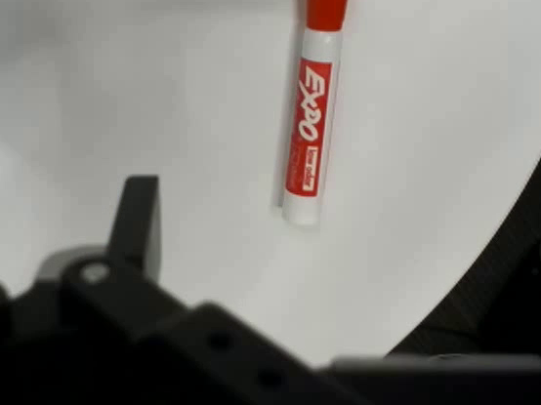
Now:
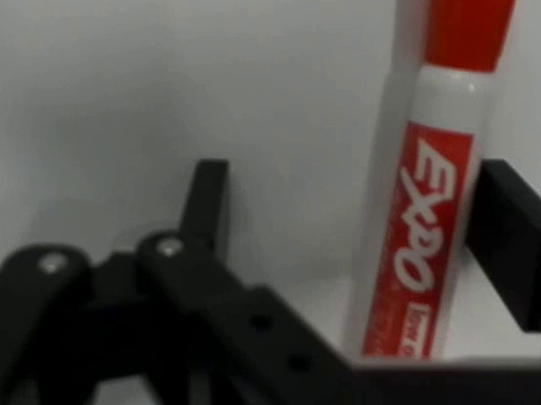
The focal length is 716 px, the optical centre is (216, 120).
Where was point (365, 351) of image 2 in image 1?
[293, 174]
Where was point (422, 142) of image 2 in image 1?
[307, 68]
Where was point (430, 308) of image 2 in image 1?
[317, 148]
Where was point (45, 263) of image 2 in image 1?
on the gripper
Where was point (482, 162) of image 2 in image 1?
[341, 73]
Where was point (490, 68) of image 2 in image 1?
[338, 29]
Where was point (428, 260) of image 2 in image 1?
[314, 125]
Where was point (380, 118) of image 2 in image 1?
[289, 54]
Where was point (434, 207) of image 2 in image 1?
[315, 99]
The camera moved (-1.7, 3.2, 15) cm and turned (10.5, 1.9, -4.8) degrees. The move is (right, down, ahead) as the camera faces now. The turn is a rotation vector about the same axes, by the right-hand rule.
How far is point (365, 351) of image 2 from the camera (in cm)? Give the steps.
Match in image 1: (293, 174)
Lens distortion: small
Corrected for the turn = (293, 174) rotated by (-10.5, -1.9, 4.8) degrees = (261, 314)
Disparity in x = 261 - 365 = -104 px
Pixels from centre = 261 - 216 = 45 px
Depth = (focal length · move right - pixels from centre · move ahead) / disparity = (716 · (-1.7) - 45 · 15) / (-104) = (-1217.2 - 675) / (-104) = -1892.2 / (-104) = 18.2 cm
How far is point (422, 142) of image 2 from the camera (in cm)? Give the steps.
Match in image 1: (307, 68)
Lens distortion: small
Corrected for the turn = (307, 68) rotated by (-10.5, -1.9, 4.8) degrees = (282, 206)
Disparity in x = 282 - 422 = -140 px
Pixels from centre = 282 - 216 = 66 px
Depth = (focal length · move right - pixels from centre · move ahead) / disparity = (716 · (-1.7) - 66 · 15) / (-140) = (-1217.2 - 990) / (-140) = -2207.2 / (-140) = 15.8 cm
